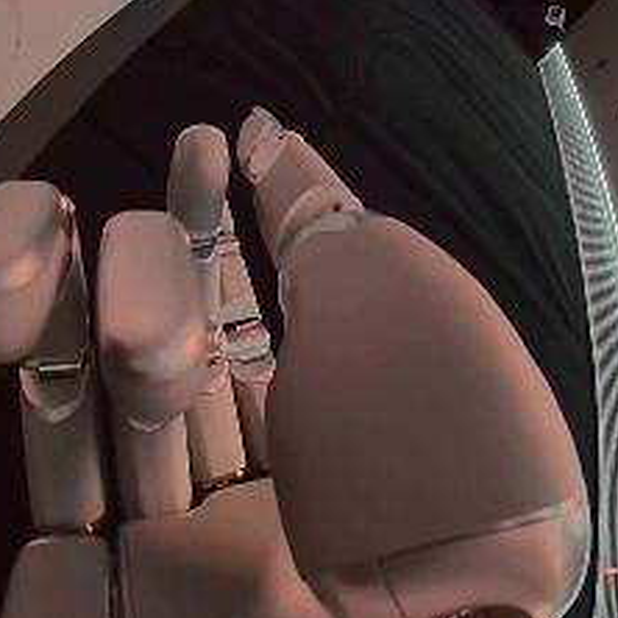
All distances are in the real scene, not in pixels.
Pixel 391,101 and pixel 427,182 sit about 0.250 meters from each other.
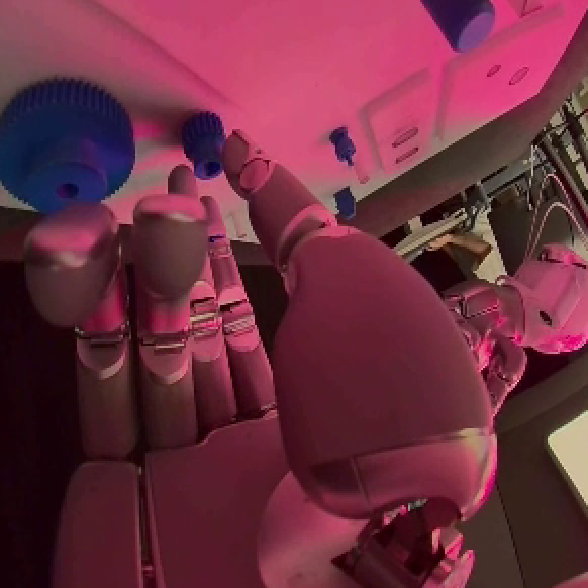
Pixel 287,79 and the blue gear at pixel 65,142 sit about 0.095 meters from each other.
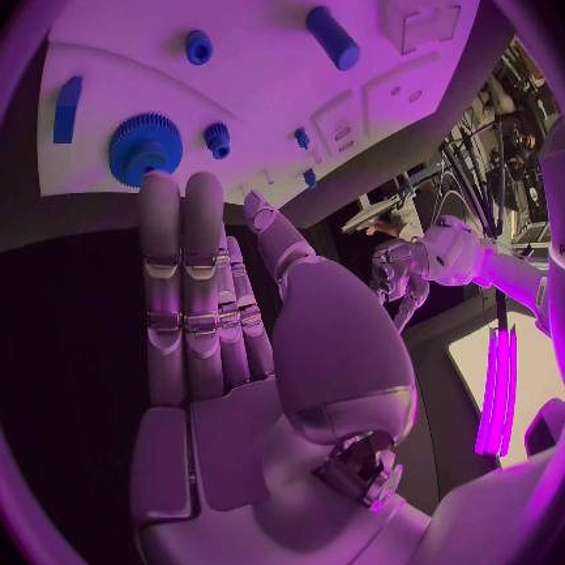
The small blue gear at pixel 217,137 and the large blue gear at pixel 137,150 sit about 0.064 meters from each other.
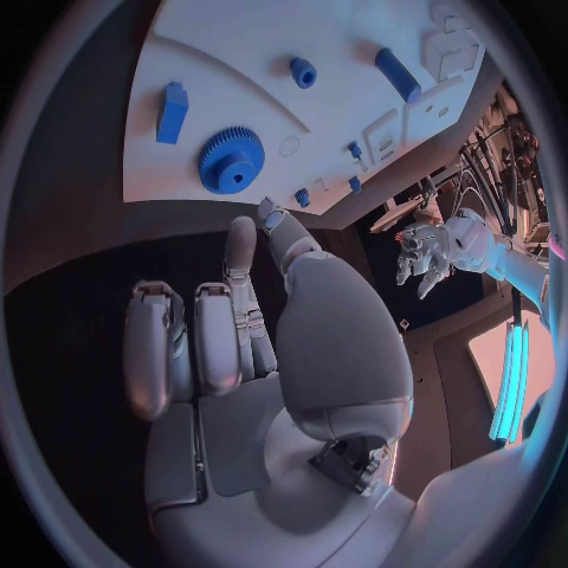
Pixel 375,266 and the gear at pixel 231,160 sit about 3.083 meters from each other.
